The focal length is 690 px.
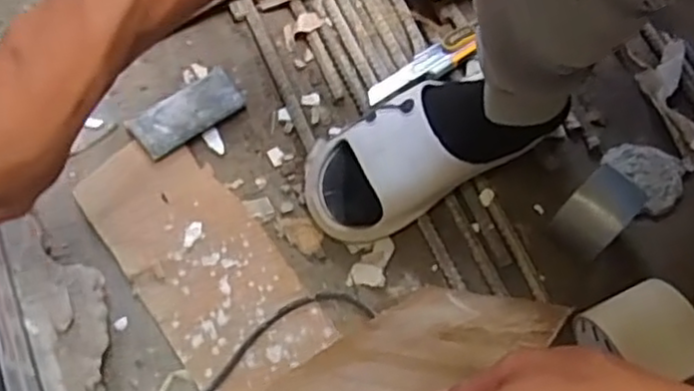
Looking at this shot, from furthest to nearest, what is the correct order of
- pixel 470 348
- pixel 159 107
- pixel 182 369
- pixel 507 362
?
1. pixel 159 107
2. pixel 182 369
3. pixel 470 348
4. pixel 507 362

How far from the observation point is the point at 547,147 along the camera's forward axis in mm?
708

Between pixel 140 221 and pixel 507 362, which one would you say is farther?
pixel 140 221

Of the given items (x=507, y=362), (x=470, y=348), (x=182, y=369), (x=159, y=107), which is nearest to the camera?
(x=507, y=362)

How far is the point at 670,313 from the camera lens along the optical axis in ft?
1.901

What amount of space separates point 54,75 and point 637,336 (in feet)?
1.610

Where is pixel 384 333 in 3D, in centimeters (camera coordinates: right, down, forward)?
(2.6, 9.5, 47.4)

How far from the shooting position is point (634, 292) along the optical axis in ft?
1.953

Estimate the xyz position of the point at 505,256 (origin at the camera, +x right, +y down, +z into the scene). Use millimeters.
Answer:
(150, 58, 654)

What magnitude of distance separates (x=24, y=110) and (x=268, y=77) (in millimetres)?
411

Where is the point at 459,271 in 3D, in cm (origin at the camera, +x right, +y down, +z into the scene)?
(10.6, 7.2, 65.3)

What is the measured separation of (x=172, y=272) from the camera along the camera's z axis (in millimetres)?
648

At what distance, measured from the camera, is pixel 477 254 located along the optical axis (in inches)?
25.87

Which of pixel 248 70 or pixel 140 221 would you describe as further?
pixel 248 70

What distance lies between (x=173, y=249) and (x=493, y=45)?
0.364m

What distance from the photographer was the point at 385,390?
0.374 m

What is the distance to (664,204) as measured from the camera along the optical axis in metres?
0.678

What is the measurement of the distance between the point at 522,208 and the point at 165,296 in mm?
353

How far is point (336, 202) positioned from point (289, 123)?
112 millimetres

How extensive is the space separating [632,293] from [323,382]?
33.5cm

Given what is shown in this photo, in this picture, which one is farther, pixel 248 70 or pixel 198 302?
pixel 248 70

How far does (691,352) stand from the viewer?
0.575m

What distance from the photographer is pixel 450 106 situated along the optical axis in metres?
0.678
